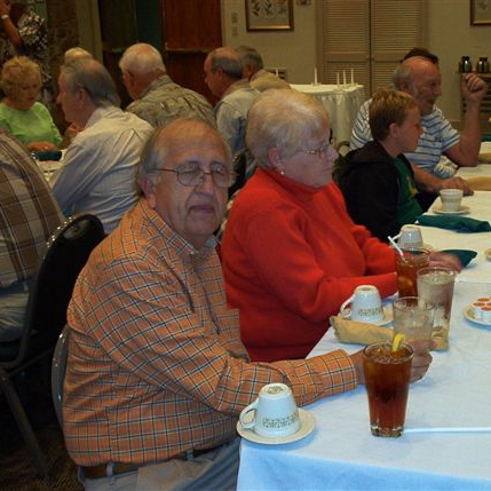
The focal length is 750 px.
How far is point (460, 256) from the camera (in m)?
2.217
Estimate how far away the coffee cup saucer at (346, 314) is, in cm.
180.3
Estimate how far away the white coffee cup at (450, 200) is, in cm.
293.0
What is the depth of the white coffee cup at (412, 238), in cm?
225.4
